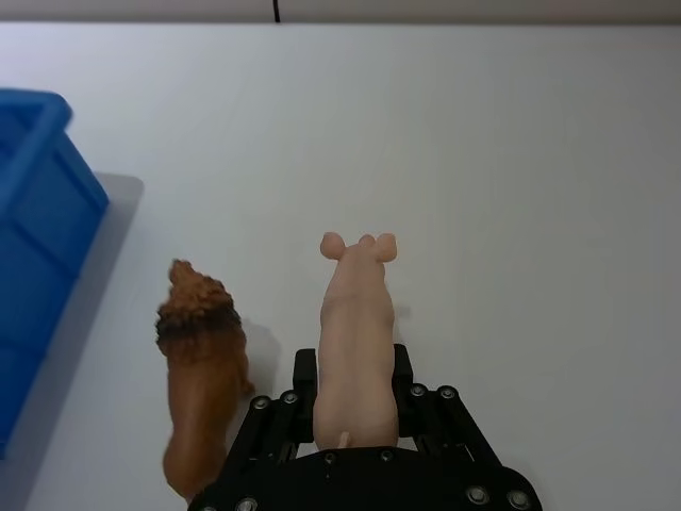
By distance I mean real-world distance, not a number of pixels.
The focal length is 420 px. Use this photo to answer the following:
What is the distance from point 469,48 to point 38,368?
0.383 m

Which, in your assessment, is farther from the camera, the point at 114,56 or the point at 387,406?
the point at 114,56

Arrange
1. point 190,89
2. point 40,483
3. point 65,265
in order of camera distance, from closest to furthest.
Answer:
point 40,483 < point 65,265 < point 190,89

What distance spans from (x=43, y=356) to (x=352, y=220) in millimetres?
183

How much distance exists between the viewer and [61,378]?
8.19 inches

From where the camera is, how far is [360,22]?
387 millimetres

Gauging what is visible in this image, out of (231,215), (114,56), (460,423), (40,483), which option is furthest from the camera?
(114,56)

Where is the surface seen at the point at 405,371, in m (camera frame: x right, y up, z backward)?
(0.024, -0.042, -0.151)

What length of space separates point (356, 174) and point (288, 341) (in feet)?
0.408

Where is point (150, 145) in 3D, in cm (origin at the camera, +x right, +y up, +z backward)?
(-13.4, 7.9, -29.8)

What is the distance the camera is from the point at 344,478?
102mm

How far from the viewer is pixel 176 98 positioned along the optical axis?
32.4 centimetres

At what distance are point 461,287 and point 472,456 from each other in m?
0.130

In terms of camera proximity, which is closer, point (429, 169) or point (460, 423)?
point (460, 423)

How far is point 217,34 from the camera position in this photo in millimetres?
367

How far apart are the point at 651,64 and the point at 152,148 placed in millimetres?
401

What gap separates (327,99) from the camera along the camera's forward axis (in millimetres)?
324

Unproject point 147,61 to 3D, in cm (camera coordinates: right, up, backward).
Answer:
(-16.0, 16.3, -34.8)

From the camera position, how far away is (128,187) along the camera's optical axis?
10.88 inches

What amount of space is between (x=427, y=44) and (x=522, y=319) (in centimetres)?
25.7

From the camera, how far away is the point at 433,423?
130mm

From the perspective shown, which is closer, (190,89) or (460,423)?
(460,423)

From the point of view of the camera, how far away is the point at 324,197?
27.2 centimetres
